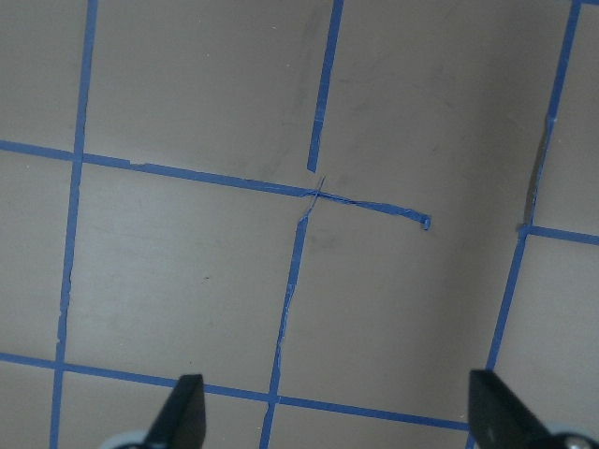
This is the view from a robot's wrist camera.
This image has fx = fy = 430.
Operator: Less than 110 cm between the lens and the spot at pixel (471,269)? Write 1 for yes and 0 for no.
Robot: 1
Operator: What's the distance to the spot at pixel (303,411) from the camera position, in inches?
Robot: 19.7 in
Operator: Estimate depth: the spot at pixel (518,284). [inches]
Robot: 18.8 in
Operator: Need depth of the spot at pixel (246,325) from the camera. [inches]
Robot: 19.0 in
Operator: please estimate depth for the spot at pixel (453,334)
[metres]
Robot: 0.486 m
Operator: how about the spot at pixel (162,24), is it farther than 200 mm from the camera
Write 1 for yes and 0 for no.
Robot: 1
